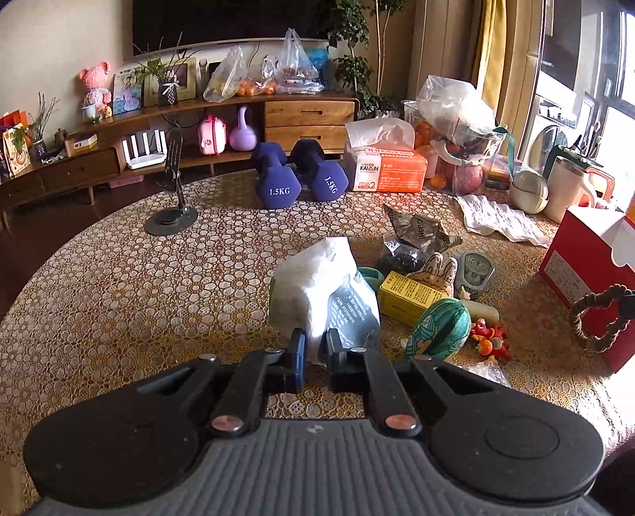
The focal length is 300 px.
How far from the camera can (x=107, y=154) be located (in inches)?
49.86

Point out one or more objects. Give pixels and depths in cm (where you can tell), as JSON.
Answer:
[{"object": "red charm", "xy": [490, 341], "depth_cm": 24.3}, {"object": "yellow box", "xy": [409, 295], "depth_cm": 26.5}, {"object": "crumpled foil bag", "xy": [421, 232], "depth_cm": 32.0}, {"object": "red box", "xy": [584, 277]}, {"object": "phone stand", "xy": [172, 214], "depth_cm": 41.1}, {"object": "tissue box", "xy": [387, 168], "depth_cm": 46.7}]

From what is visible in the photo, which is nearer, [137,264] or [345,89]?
[137,264]

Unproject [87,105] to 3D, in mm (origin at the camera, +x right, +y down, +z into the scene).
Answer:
(-1352, -949, 1193)

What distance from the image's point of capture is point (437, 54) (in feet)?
4.28

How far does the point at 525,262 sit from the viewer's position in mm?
369

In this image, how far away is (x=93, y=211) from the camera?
1340 mm

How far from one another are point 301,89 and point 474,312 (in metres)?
1.57

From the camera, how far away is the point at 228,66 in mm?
1183

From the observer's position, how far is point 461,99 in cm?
38.5

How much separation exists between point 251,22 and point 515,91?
5.165ft

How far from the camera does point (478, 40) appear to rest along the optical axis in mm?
1092

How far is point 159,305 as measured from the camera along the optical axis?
281mm

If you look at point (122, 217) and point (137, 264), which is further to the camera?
point (122, 217)

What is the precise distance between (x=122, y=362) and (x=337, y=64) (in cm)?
188.4

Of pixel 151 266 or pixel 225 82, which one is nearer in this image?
pixel 151 266

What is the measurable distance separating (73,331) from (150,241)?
170 mm

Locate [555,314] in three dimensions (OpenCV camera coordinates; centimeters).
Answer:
(31.1, 6.6, 28.5)
